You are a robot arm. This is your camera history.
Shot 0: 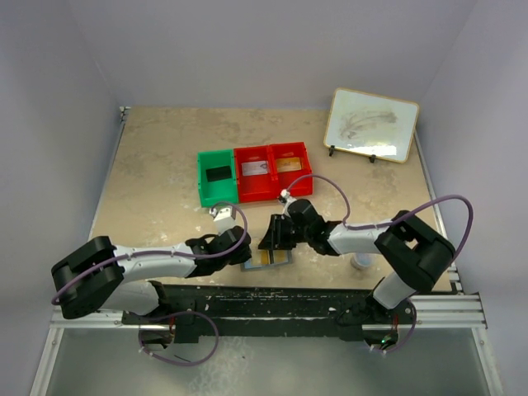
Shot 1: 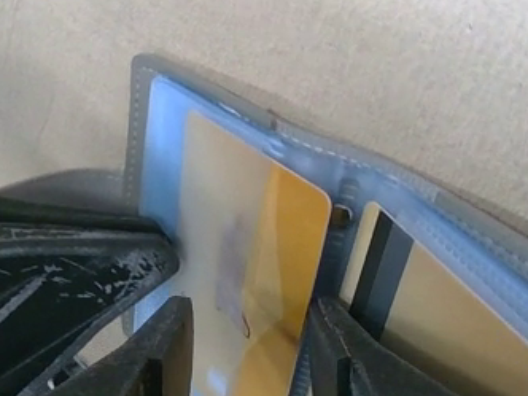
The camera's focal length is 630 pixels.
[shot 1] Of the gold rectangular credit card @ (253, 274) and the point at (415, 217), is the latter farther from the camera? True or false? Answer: False
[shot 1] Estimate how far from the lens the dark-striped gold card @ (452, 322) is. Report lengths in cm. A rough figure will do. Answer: About 12 cm
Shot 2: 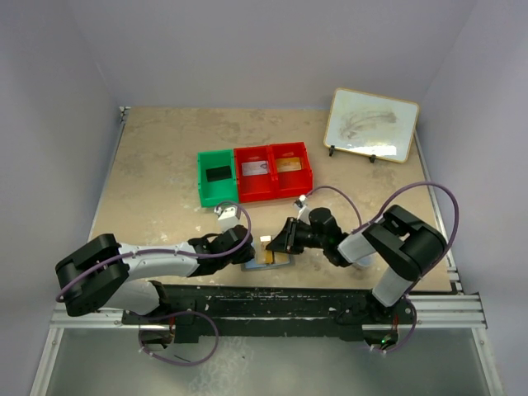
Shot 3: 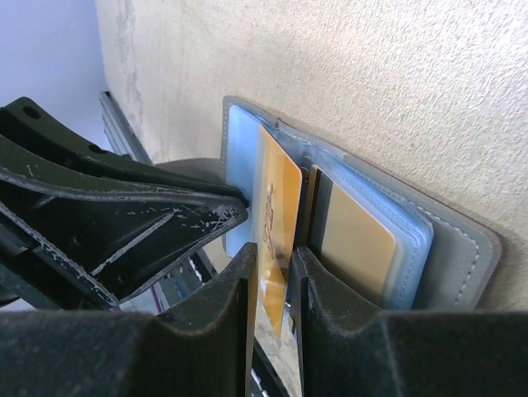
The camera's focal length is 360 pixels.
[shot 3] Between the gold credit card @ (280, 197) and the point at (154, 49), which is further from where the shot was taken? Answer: The point at (154, 49)
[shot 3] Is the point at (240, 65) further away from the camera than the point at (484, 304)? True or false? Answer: True
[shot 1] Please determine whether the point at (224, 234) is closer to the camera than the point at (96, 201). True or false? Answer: True
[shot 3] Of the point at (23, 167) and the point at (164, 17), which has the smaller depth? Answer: The point at (23, 167)
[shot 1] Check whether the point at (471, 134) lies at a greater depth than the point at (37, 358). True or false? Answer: False
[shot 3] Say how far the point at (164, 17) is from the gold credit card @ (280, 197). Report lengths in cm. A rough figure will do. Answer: About 21 cm
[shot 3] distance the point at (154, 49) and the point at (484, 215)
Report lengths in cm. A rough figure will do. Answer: About 31 cm
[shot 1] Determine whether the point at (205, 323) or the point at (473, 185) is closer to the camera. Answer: The point at (473, 185)
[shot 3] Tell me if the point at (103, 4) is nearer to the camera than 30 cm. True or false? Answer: False
